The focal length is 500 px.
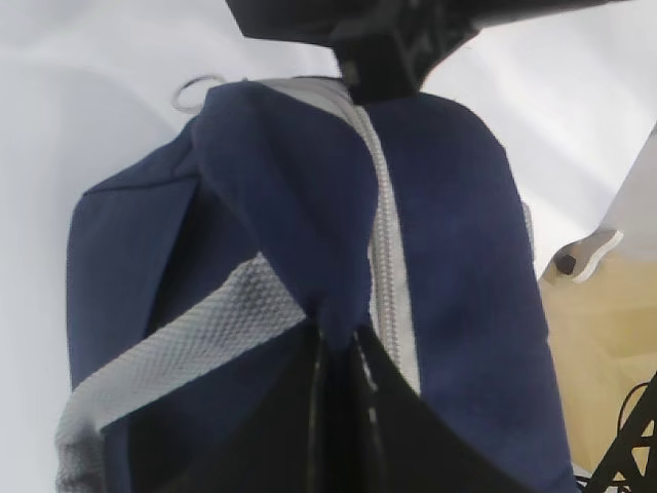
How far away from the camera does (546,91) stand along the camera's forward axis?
0.477 m

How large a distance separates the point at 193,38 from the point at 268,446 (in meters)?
0.354

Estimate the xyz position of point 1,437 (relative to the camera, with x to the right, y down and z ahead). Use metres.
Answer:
(-0.194, 0.123, 0.302)

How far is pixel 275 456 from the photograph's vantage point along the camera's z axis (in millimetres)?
68

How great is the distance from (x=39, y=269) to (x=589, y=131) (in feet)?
1.565

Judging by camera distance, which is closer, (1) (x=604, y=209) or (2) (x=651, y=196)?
(1) (x=604, y=209)

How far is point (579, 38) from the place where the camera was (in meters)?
0.499

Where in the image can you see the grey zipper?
[389, 278]

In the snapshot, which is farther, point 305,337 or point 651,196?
point 651,196

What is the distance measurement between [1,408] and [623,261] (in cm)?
173.0

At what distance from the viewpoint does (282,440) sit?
0.073m

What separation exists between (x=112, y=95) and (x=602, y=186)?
43.1 centimetres

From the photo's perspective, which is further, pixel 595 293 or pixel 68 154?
pixel 595 293

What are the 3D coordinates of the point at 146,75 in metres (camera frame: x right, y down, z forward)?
(-0.127, -0.108, 0.356)

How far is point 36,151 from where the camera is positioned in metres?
0.329

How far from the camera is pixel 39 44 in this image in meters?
0.337

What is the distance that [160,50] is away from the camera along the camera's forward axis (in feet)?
1.184

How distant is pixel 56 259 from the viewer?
32.4cm
